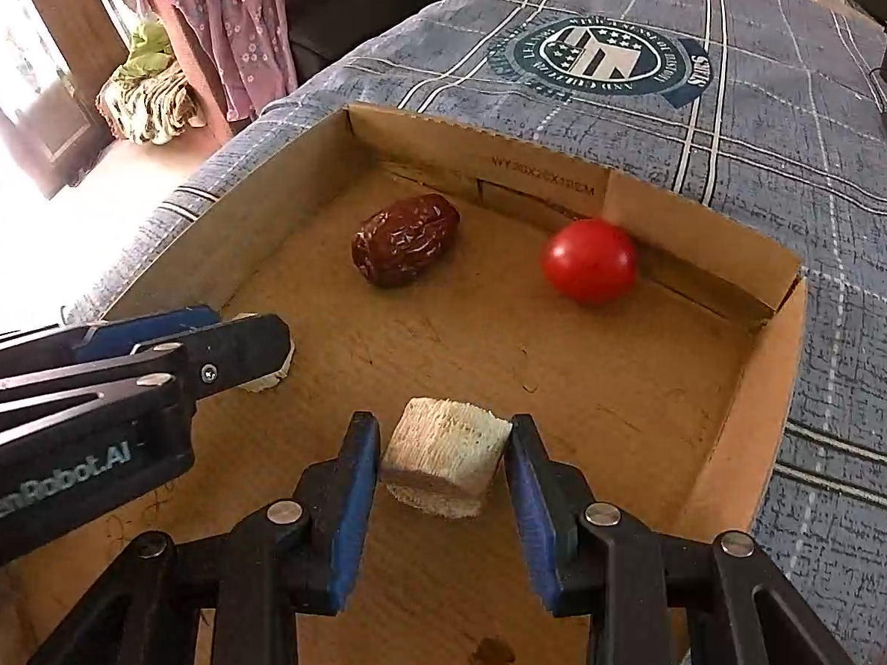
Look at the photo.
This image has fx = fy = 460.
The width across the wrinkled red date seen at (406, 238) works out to one inch.
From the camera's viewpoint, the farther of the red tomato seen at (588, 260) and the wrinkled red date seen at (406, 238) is the wrinkled red date.
